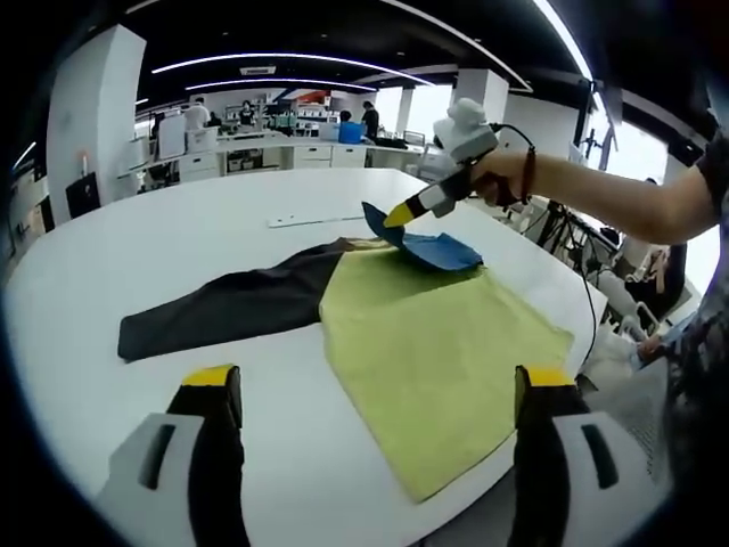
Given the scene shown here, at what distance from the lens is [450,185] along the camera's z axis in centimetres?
25.0

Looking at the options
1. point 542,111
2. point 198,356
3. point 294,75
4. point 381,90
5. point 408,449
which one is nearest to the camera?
point 408,449

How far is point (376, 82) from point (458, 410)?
7.70m

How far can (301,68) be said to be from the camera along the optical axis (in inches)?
173.86

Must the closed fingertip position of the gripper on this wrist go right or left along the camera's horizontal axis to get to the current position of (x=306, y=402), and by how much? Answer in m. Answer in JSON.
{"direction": "left", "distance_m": 0.065}

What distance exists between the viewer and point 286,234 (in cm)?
48.5

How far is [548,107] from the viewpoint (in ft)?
9.72

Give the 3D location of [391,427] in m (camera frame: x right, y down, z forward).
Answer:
(0.015, 0.151, 0.194)

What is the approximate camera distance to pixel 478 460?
16.3 cm

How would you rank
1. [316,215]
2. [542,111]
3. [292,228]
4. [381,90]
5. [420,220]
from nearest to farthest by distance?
[292,228]
[316,215]
[420,220]
[542,111]
[381,90]

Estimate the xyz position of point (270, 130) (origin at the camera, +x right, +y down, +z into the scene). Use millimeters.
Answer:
(-2334, -3087, 4350)

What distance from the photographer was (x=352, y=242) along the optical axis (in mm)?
474

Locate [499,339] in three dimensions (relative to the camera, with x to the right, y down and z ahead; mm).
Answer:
(180, 101, 307)

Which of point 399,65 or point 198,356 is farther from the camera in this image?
point 399,65

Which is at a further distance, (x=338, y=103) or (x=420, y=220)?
(x=338, y=103)

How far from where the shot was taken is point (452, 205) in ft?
0.89

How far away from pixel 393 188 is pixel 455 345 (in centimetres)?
72.6

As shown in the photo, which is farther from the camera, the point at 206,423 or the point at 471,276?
the point at 471,276

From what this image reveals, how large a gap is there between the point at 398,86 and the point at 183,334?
23.618ft

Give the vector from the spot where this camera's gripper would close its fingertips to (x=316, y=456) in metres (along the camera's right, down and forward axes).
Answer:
(-0.049, 0.113, 0.035)

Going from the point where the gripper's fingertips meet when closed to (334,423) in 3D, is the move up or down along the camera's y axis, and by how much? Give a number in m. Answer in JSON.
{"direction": "down", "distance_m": 0.094}

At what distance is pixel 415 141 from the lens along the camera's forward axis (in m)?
4.28

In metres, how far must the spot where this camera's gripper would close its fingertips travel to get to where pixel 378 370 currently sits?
0.14

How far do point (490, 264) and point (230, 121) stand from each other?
20.675 ft

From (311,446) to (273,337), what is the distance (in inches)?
5.46

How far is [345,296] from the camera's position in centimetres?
33.9

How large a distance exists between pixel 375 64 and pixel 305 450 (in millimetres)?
6184
